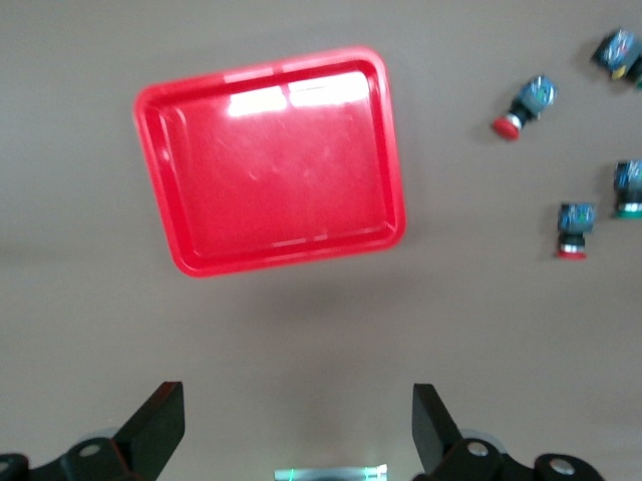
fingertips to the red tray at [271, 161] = 42.1 cm
